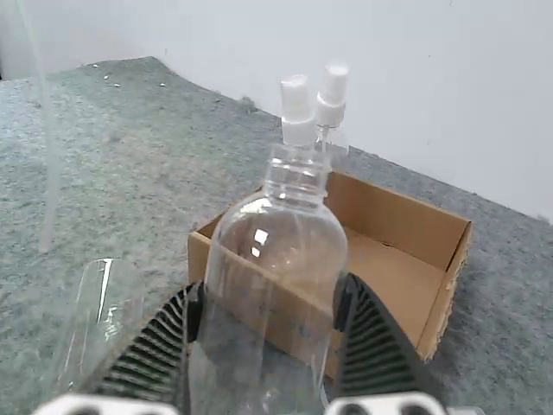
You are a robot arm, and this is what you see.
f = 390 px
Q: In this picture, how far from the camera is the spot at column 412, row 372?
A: about 8.3 centimetres
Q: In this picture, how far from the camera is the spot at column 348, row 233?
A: about 36.2 centimetres
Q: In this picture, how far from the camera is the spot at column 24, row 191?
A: about 35.9 centimetres
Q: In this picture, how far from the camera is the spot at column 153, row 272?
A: about 29.6 centimetres
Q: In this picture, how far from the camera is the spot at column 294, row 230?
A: about 11.9 centimetres
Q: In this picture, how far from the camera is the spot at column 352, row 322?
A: about 10.7 centimetres
